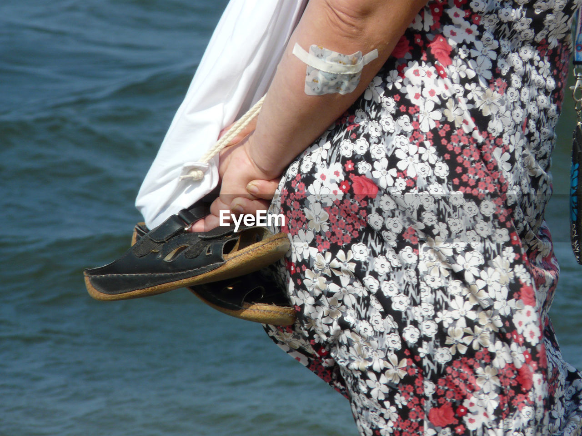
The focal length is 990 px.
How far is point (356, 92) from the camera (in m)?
1.079
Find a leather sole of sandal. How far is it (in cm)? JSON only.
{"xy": [220, 273], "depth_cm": 115.2}
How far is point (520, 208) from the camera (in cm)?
111.1
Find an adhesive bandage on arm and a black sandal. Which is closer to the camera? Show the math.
Adhesive bandage on arm: pixel (332, 69), depth ≈ 104.6 cm
Black sandal: pixel (184, 259), depth ≈ 118.0 cm
Compare the depths: 104.6 < 118.0
Answer: adhesive bandage on arm
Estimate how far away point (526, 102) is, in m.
1.098
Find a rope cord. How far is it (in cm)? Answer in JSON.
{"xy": [225, 139], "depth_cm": 118.6}
